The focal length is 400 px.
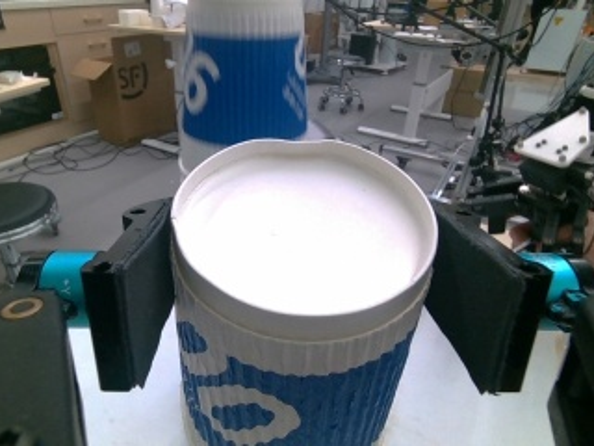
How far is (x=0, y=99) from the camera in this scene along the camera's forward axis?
125.1 centimetres

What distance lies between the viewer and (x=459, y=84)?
129.25 inches

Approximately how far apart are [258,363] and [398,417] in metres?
0.364

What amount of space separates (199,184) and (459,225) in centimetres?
6.0

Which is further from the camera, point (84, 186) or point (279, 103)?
point (84, 186)

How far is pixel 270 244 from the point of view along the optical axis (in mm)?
86

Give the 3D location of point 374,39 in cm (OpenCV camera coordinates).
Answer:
(75.9, -183.8, 411.9)

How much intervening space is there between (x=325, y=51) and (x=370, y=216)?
445.5 cm

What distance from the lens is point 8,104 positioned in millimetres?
2189

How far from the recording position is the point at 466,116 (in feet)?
11.146

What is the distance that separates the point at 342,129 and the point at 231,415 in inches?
119.46

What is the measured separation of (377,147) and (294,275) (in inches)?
107.35

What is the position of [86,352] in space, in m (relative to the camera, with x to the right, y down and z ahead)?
(-0.228, 0.140, 0.415)

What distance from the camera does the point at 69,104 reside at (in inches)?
98.86

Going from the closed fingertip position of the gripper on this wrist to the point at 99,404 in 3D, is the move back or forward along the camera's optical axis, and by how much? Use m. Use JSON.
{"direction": "forward", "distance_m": 0.254}

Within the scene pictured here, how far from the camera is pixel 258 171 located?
0.103 metres

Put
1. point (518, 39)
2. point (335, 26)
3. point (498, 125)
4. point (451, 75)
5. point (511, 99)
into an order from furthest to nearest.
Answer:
point (335, 26) → point (511, 99) → point (451, 75) → point (498, 125) → point (518, 39)

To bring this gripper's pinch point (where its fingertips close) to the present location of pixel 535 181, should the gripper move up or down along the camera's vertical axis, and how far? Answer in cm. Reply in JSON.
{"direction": "up", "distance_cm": 4.8}

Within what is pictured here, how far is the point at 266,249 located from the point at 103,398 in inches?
14.91

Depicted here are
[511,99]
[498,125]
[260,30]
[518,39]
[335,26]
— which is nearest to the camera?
[260,30]

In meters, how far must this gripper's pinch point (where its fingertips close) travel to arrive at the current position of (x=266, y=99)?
0.120

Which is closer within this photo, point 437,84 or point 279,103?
point 279,103

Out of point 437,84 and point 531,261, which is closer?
point 531,261

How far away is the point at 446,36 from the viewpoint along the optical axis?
1.558 meters

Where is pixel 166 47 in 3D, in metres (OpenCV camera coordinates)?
(-0.835, -1.115, 2.482)

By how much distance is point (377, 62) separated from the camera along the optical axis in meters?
4.449

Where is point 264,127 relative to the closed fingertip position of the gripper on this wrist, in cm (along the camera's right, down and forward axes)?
(-1.7, -5.8, 9.9)
